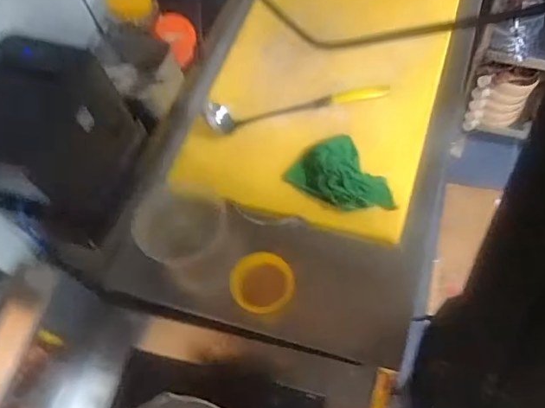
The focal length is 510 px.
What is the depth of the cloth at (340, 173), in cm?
81.9
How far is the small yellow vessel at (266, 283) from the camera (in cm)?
76.7
